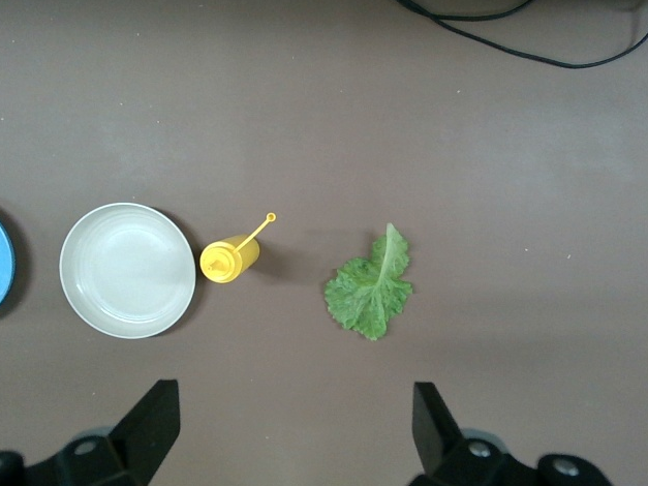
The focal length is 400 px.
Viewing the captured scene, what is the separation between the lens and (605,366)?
59.9 cm

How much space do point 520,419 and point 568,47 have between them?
55.1cm

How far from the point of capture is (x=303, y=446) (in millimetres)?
619

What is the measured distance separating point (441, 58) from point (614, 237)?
363 millimetres

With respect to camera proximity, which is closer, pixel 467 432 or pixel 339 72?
pixel 339 72

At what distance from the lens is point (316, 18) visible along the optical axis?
55.9cm

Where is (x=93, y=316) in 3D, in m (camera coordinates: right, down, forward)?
(-0.339, 0.109, 0.586)

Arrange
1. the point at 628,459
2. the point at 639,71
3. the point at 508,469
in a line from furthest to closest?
the point at 628,459 > the point at 639,71 > the point at 508,469

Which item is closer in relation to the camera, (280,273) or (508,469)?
(508,469)

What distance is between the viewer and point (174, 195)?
1.922 ft

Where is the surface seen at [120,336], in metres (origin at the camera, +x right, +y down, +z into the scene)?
(-0.299, 0.137, 0.584)

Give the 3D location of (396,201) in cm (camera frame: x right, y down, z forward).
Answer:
(10.5, -6.1, 58.2)

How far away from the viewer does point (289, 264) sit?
0.593 m

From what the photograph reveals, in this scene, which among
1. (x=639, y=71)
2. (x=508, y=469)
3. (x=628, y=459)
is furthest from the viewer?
(x=628, y=459)

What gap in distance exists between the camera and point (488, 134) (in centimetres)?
57.0

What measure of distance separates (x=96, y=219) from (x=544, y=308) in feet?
2.197

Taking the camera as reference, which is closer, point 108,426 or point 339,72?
point 339,72

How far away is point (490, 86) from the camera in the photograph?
564mm

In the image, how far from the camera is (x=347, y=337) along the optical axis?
602mm

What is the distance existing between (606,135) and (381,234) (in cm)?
35.1

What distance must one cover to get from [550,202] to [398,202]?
0.728ft

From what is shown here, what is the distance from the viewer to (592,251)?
58.3 centimetres

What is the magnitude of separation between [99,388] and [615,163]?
842 mm
